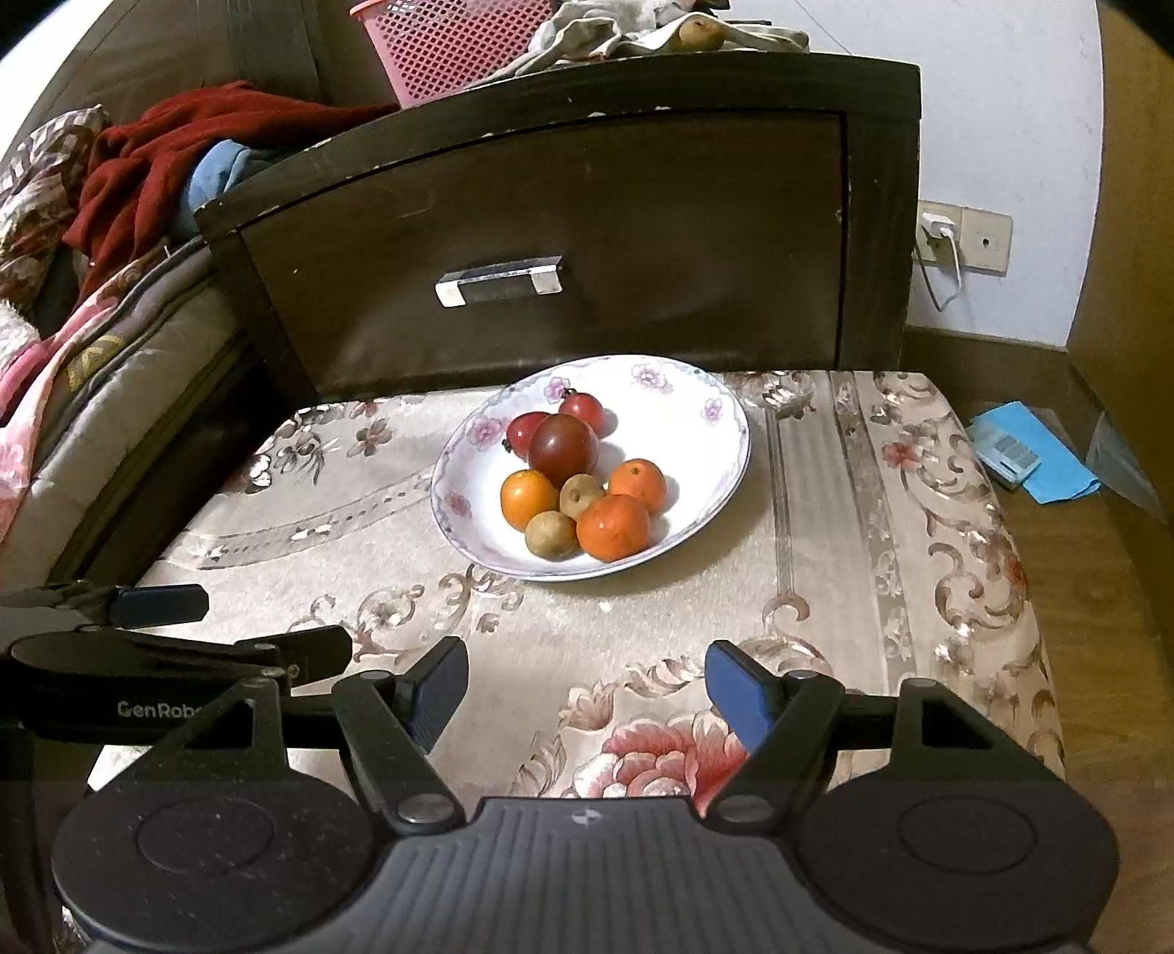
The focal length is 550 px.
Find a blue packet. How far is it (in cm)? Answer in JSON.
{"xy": [1028, 458], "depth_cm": 58.6}
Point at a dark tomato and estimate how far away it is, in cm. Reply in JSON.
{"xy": [563, 444], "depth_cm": 29.4}
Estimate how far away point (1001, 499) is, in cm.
56.6
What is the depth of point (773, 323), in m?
0.333
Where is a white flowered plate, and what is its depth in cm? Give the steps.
Position in the image: (698, 418)
Edges: (440, 530), (740, 405)
Size in pixels = sqrt((740 - 440)^2 + (530 - 405)^2) = 325 px
Real size ≈ 17.9 cm
Distance = focal length * real size / size in pixels = 550 * 17.9 / 325 = 30.3 cm
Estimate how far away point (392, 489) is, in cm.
36.3
